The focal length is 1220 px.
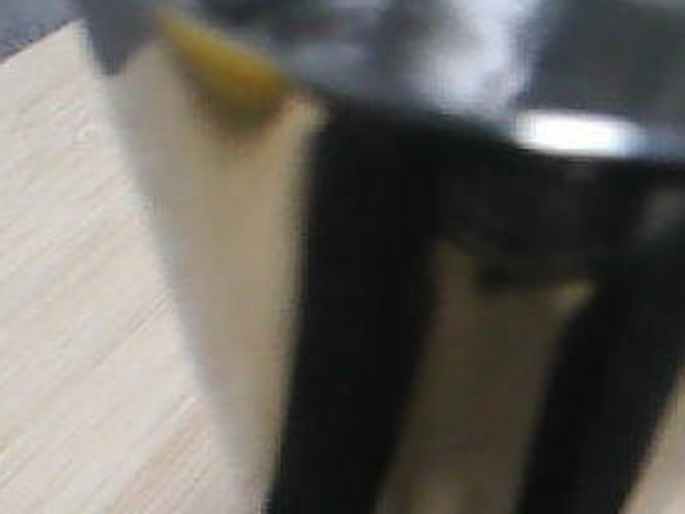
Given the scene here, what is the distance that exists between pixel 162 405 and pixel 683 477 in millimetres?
85

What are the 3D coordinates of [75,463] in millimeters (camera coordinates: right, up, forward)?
(-41, -32, 187)

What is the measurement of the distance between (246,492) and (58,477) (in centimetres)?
2.8

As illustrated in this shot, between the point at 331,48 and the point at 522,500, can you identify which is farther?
the point at 331,48

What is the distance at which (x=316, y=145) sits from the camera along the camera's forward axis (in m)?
0.07

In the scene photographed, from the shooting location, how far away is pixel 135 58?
8.7cm

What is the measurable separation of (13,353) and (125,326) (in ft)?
0.07

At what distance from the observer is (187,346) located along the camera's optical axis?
0.21 meters

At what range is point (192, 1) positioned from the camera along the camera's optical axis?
0.10 m

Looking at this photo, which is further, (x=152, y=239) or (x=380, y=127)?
(x=152, y=239)

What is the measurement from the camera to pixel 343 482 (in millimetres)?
81

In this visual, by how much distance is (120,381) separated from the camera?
0.670ft

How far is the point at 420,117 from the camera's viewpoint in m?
0.07

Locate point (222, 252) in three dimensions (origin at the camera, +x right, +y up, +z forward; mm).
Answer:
(-8, 0, 79)

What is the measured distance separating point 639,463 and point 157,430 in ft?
0.34

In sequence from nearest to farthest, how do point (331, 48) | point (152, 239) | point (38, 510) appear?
point (331, 48) < point (38, 510) < point (152, 239)

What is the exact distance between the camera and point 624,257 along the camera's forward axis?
70 mm

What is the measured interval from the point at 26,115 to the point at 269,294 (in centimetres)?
21.1

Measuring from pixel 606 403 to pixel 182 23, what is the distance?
3.8 cm

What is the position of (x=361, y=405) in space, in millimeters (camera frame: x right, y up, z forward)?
(1, -9, 76)

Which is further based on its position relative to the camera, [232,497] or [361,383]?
[232,497]

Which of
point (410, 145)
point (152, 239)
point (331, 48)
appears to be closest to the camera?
point (410, 145)

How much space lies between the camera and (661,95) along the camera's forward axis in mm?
111
